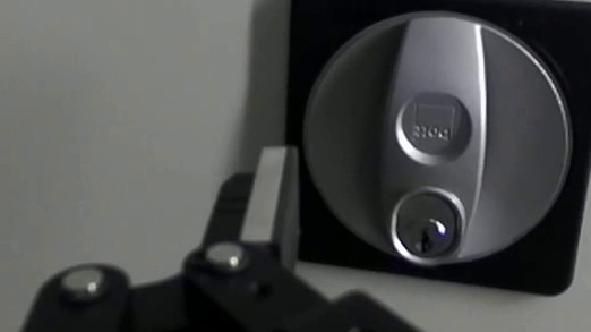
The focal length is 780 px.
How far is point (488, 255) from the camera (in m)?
0.236
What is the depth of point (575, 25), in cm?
21.7
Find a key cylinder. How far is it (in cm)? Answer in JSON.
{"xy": [429, 224], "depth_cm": 22.3}
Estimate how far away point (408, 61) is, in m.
0.219
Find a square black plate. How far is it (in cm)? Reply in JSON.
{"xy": [572, 47], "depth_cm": 21.8}
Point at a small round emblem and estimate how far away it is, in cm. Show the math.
Pixel: (435, 126)
Edges: (400, 125), (469, 125)
Size in the image = 469 - 400 = 69 px
Actual size: about 1.9 cm
Distance = focal length * actual size / size in the image = 780 * 1.9 / 69 = 21.5 cm
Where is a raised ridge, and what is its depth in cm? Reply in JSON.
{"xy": [439, 58], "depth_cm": 21.8}
